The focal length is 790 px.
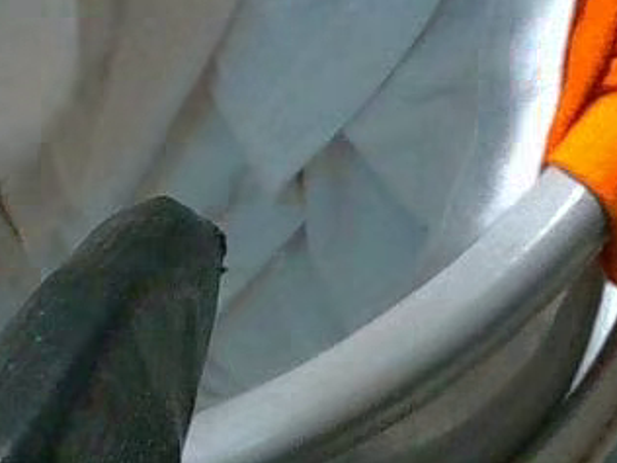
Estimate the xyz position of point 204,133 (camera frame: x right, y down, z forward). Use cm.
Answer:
(-2.4, -2.3, 18.7)

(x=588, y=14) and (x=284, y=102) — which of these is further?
(x=284, y=102)

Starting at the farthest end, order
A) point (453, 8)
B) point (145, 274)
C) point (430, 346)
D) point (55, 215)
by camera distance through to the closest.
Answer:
point (55, 215), point (453, 8), point (430, 346), point (145, 274)

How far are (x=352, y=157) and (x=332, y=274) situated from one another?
0.101ft

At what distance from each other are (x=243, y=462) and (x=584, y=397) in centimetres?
9.3

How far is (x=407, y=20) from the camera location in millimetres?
166

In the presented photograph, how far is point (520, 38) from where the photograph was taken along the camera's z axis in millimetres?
152

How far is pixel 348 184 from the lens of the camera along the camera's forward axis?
181 mm

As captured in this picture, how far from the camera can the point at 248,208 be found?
191mm

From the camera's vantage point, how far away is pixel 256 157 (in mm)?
185

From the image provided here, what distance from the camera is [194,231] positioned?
3.86 inches

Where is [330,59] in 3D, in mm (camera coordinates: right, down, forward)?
(5, -39, 174)

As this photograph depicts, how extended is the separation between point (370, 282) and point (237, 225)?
0.036 meters

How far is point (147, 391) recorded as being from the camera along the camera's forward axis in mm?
78

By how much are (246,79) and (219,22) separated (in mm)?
14

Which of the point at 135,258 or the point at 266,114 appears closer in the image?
the point at 135,258

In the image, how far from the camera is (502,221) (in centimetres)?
13.1
